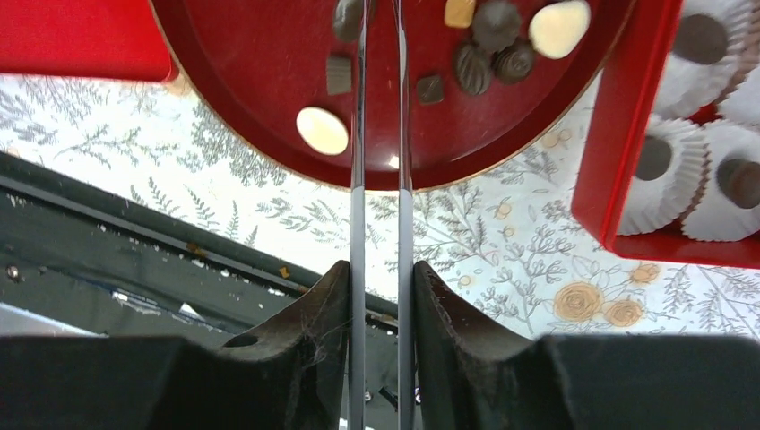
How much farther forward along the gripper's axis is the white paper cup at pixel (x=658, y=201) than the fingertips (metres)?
about 0.104 m

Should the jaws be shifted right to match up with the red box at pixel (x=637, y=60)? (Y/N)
Y

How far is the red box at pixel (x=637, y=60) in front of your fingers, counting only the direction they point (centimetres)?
about 12.9 cm

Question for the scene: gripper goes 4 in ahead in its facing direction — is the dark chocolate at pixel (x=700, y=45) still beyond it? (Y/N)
Y

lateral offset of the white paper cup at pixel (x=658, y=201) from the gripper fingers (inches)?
7.7 in to the right

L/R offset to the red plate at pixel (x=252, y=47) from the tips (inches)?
3.6 in to the left

